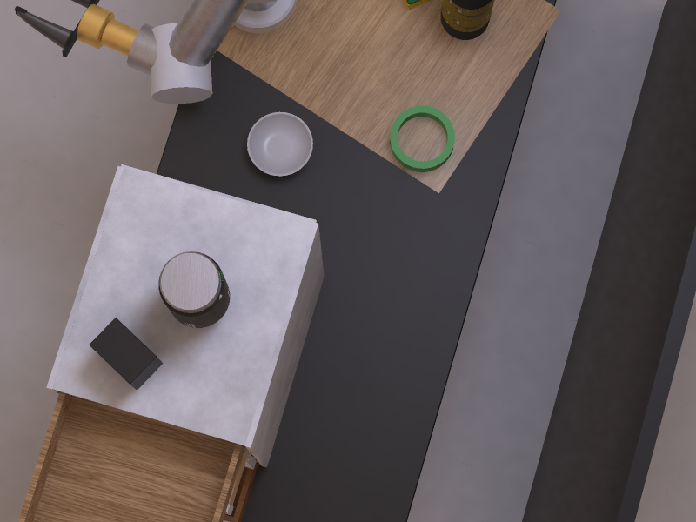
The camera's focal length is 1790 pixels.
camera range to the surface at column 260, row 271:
227 centimetres
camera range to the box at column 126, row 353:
218 centimetres
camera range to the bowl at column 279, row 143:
272 centimetres
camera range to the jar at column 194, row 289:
214 centimetres
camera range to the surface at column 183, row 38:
258 centimetres
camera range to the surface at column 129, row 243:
228 centimetres
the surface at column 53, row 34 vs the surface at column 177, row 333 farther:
the surface at column 53, row 34
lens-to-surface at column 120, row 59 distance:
355 centimetres
